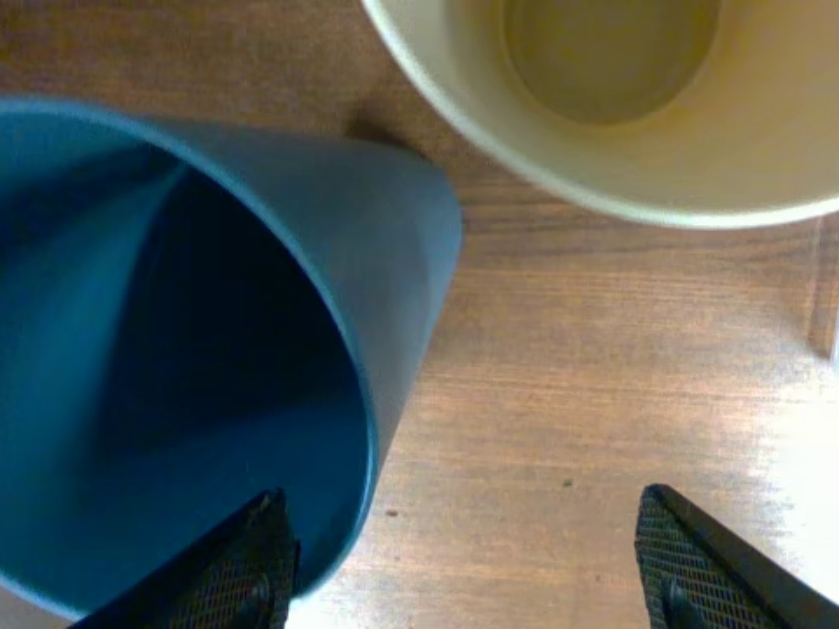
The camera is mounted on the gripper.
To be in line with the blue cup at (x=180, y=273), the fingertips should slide 8 cm left.
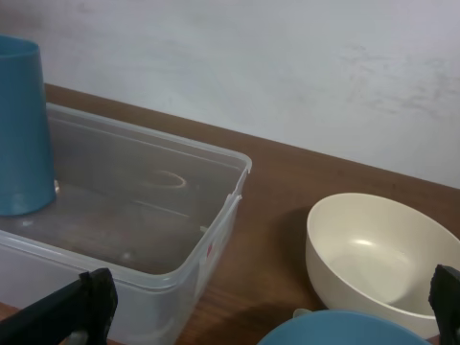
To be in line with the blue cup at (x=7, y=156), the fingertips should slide 25 cm left.
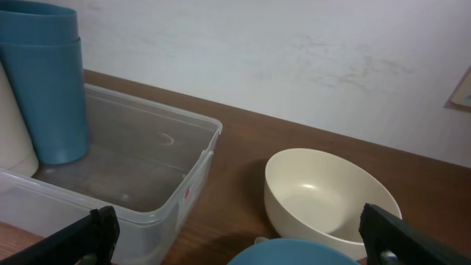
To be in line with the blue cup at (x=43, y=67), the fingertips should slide 21 cm left.
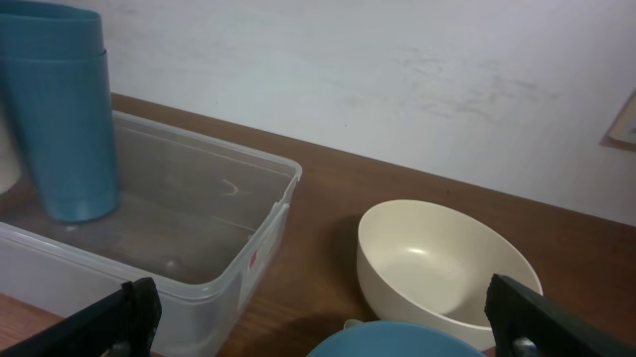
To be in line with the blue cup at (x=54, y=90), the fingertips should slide 22 cm left.
